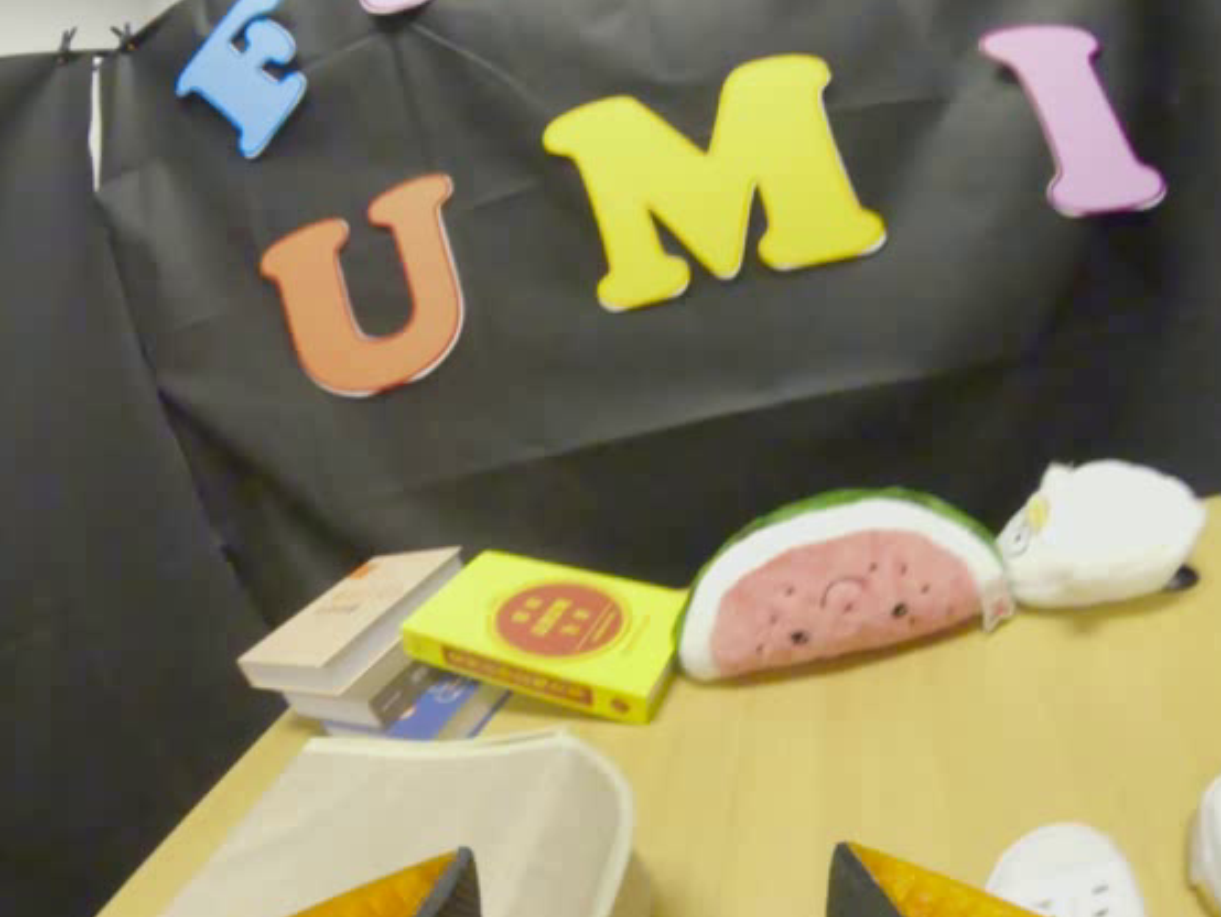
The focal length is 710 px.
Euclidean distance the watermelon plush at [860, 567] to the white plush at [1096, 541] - 22 cm
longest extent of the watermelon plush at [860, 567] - 28 cm
